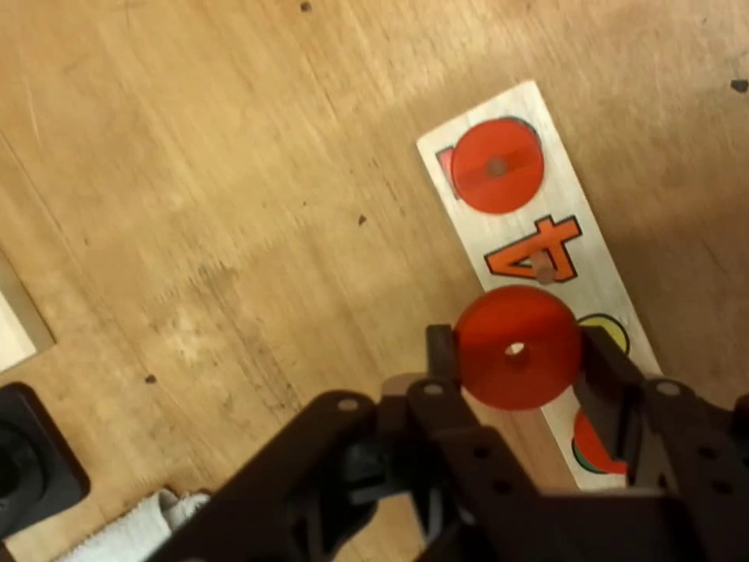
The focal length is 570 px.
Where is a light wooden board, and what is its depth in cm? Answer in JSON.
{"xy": [593, 291], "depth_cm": 25.0}
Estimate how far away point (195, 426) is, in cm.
30.3
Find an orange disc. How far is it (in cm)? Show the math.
Pixel: (516, 329)
Edge pixels: (511, 285), (527, 408)
Apparent span = √((527 - 511)² + (408 - 285)²) = 124 px
Physical span ≈ 3.5 cm
Distance = focal length · physical span / apparent span = 570 · 3.5 / 124 = 16.1 cm
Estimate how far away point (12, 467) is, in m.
0.312
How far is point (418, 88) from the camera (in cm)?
24.6
